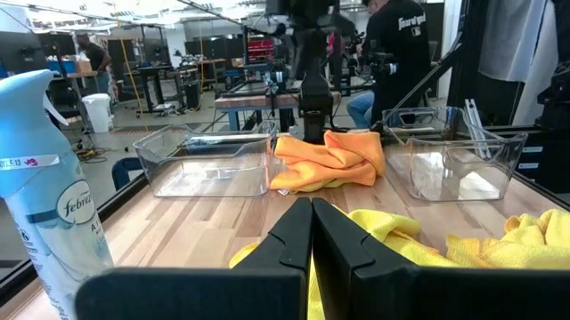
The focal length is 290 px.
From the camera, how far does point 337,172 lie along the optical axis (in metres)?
0.521

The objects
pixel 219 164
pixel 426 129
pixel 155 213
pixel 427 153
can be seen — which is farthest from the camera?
pixel 426 129

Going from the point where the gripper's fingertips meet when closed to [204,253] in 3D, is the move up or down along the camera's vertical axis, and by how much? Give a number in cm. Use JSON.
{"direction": "down", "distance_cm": 10.3}

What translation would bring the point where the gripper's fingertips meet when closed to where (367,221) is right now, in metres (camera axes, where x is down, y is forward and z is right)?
(0.048, 0.216, 0.081)

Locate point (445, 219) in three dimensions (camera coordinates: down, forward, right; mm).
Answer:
(84, 426, 236)

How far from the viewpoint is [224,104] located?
1.849 meters

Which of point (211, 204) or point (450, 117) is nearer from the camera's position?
point (211, 204)

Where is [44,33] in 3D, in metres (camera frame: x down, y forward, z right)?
(-1.560, 3.435, -2.911)

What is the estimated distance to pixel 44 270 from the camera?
0.258 metres

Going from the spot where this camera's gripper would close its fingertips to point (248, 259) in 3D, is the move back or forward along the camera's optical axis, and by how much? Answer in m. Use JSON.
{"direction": "back", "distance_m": 0.047}

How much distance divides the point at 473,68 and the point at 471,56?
0.096 feet

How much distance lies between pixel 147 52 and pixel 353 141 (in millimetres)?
4518

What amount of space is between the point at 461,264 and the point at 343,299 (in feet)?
0.993

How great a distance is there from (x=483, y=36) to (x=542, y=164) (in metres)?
0.365

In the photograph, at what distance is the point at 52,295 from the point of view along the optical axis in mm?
270

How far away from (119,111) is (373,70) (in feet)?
13.129

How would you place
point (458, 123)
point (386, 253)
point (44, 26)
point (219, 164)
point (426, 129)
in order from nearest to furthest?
point (386, 253) < point (219, 164) < point (458, 123) < point (426, 129) < point (44, 26)

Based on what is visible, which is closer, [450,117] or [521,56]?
[450,117]

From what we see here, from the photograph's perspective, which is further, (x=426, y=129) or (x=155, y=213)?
(x=426, y=129)

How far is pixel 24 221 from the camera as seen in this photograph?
24.0cm

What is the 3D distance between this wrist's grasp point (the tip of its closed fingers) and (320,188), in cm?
43.9

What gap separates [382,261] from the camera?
2.38 inches

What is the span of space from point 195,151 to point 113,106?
446.4 centimetres

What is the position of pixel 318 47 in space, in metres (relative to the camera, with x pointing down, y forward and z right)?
(-0.202, 0.505, 0.055)

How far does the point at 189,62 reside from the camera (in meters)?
4.412

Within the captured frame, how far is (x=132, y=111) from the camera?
14.412 ft

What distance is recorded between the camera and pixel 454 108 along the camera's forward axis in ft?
2.205
